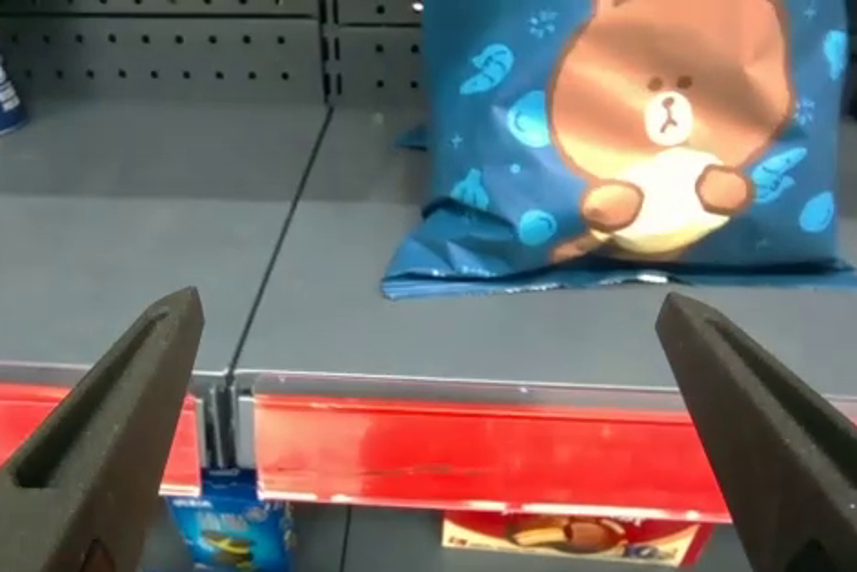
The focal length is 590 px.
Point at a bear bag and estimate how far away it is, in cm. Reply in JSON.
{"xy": [650, 146], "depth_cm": 22.7}
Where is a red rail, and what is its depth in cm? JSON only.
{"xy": [541, 447], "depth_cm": 21.3}
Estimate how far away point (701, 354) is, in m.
0.107
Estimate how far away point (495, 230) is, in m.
0.245
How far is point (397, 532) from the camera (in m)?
0.616
